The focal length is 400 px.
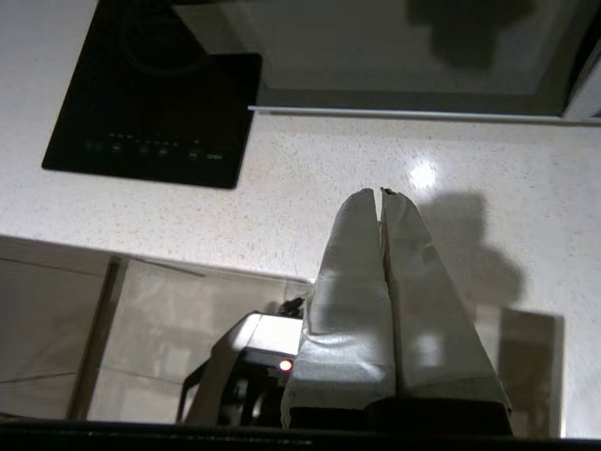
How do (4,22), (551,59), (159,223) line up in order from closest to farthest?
(551,59) < (159,223) < (4,22)

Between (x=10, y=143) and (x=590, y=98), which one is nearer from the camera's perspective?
(x=590, y=98)

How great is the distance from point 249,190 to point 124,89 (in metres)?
0.28

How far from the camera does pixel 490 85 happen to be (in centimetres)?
39.6

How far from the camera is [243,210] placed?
1.705 feet

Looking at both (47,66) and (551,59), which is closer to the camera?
(551,59)

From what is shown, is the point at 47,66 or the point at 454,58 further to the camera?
the point at 47,66

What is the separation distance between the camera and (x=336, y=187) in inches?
19.15

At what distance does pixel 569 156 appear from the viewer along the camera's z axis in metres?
0.41

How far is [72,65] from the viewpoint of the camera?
685 mm

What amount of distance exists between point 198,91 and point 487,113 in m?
0.39

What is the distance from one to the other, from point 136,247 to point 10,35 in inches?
19.79

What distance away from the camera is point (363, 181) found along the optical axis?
477mm

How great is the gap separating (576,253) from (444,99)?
0.21 metres

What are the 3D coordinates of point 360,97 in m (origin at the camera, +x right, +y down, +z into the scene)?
(0.067, -0.144, 0.452)

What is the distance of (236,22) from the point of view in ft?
1.24

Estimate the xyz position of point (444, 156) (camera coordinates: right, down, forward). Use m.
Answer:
(0.166, -0.079, 0.452)

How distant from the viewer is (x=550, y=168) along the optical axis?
1.347 feet

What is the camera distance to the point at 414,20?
13.11 inches

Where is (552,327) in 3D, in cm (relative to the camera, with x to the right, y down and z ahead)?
(25.3, 10.3, 38.2)

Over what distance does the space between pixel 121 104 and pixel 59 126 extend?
0.11m

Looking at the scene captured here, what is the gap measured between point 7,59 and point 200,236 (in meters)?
0.52

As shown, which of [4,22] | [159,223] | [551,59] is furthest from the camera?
[4,22]
